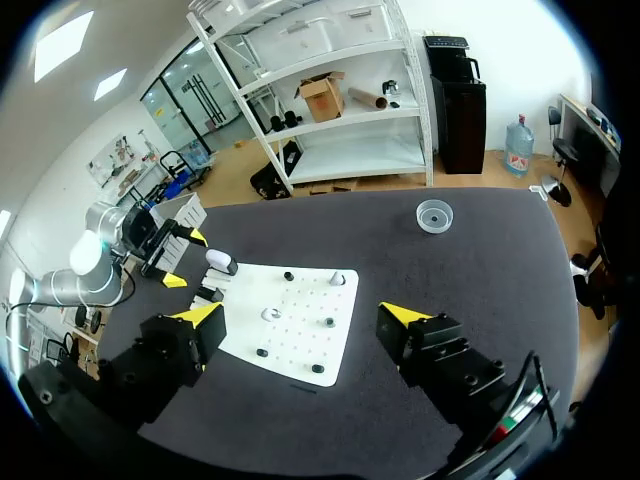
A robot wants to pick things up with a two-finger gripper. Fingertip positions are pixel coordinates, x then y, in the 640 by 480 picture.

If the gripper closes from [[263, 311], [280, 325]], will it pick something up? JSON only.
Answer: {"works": true}

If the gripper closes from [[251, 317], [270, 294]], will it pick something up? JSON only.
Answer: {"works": false, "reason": "misses"}

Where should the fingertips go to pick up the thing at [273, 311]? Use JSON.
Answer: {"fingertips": [[263, 328], [282, 303]]}

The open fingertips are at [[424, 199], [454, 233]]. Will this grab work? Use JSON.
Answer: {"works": true}

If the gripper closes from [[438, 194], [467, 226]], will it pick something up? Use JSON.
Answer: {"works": false, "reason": "slips"}

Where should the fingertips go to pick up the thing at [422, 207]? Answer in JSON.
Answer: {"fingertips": [[410, 213], [458, 220]]}

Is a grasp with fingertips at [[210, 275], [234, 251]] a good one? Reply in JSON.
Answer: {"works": true}

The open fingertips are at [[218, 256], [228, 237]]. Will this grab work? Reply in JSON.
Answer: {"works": false, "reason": "finger_hits_object"}

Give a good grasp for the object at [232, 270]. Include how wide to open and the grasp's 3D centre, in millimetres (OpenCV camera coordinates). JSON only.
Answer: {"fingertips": [[220, 278], [227, 250]], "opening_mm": 62, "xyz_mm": [-149, 55, 353]}

